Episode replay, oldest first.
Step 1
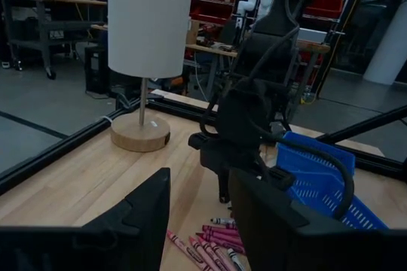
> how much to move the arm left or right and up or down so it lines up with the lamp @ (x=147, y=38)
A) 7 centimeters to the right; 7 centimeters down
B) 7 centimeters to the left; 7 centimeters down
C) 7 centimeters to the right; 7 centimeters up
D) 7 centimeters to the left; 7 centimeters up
D) 7 centimeters to the left; 7 centimeters up
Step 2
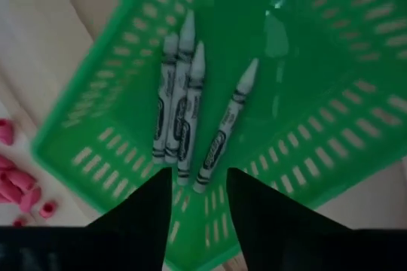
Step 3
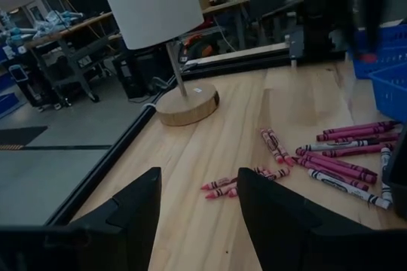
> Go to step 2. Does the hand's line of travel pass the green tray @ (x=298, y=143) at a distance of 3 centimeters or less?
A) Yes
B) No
B) No
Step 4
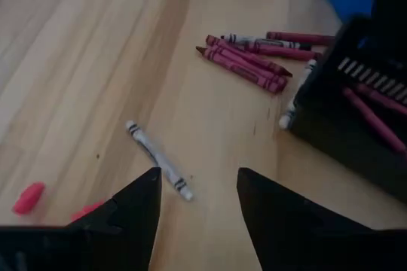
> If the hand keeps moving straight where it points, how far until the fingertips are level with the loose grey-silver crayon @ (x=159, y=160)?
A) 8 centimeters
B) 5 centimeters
A) 8 centimeters
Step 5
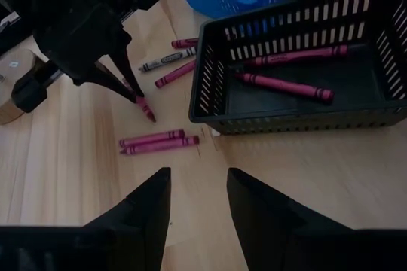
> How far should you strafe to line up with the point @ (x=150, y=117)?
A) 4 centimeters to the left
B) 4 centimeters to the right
A) 4 centimeters to the left
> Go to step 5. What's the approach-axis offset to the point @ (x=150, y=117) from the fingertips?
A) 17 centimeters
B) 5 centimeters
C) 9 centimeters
A) 17 centimeters
